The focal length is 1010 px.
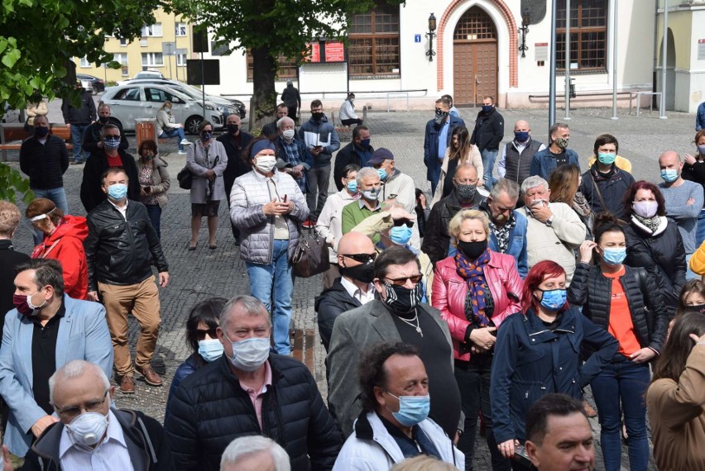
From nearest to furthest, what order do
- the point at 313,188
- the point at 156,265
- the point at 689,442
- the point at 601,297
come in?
1. the point at 689,442
2. the point at 601,297
3. the point at 156,265
4. the point at 313,188

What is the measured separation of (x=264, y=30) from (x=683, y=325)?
22.5 m

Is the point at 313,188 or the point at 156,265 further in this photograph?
the point at 313,188

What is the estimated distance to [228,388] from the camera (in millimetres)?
4750

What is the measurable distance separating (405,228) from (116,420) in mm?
3604

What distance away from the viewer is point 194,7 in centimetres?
2609

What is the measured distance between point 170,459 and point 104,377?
500 millimetres

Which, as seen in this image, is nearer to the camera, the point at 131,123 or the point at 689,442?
the point at 689,442

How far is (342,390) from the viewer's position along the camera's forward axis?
5.48 meters

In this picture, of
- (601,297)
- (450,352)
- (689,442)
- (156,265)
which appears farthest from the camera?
(156,265)

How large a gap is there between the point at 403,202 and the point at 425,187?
9884 mm

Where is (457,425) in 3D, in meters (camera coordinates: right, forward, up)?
(0.58, 5.62, -1.06)

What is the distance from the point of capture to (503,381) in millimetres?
5922

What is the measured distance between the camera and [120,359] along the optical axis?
29.1 feet

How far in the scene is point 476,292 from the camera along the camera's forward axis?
21.9 ft

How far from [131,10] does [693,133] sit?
23618 mm

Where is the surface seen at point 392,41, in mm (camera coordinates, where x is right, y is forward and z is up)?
(1683, 42406, 8136)

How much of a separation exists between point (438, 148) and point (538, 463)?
11.7 meters

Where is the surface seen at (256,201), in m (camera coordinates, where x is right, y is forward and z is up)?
(-0.86, 8.98, 0.30)

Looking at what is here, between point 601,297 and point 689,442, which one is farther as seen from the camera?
point 601,297

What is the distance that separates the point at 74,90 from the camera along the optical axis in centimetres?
852

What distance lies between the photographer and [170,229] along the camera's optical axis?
53.8 ft

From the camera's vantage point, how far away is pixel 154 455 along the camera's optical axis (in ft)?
14.8
